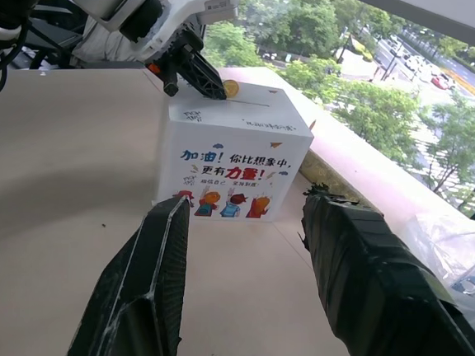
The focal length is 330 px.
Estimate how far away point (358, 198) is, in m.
0.484
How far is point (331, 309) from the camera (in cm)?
7.9
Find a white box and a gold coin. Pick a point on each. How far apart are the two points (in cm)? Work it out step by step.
White box: at (231, 153), depth ≈ 38.3 cm
Gold coin: at (231, 86), depth ≈ 40.8 cm
Difference in the image plane ≈ 8.5 cm
Depth difference = 40.8 - 38.3 = 2.5 cm
Distance = sqrt(difference in the image plane^2 + depth difference^2) = sqrt(8.5^2 + 2.5^2) = 8.9 cm
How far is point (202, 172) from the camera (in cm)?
39.4
